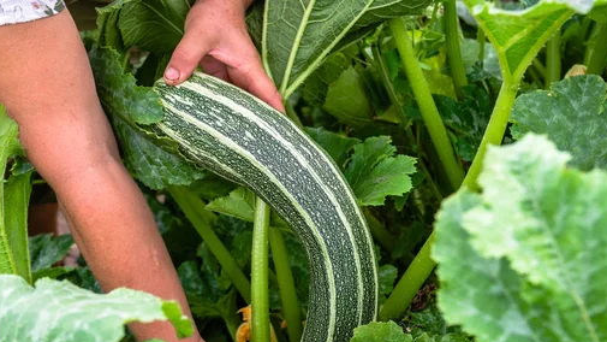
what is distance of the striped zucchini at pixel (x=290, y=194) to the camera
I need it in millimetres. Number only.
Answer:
1077
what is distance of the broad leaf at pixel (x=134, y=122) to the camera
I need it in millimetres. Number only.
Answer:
1095
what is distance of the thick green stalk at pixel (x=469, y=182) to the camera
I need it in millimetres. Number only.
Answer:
1022
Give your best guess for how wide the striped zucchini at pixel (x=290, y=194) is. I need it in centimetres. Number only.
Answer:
7.5
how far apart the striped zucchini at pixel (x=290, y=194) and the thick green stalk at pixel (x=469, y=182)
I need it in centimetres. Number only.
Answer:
17.3
